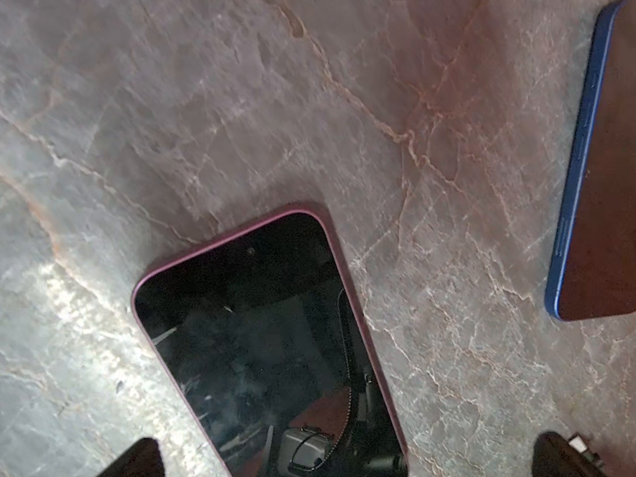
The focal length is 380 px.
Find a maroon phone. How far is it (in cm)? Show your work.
Pixel: (268, 372)
Edges: (202, 428), (374, 347)
Apparent size = sqrt((374 - 202)^2 + (428 - 347)^2) = 190 px
Actual size ≈ 7.5 cm
Distance from the camera = focal length * actual size / apparent size = 380 * 7.5 / 190 = 15.0 cm
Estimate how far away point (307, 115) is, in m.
0.142
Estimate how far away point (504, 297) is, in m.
0.193
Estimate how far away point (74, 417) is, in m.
0.138
